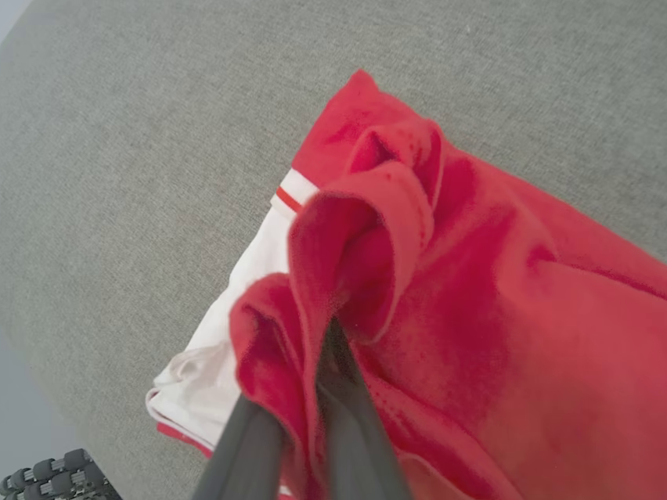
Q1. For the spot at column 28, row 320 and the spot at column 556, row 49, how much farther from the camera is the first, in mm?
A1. 60

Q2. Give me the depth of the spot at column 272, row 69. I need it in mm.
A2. 215

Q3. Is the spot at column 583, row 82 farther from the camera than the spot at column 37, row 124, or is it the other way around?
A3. spot at column 37, row 124

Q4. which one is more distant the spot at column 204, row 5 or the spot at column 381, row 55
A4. spot at column 204, row 5

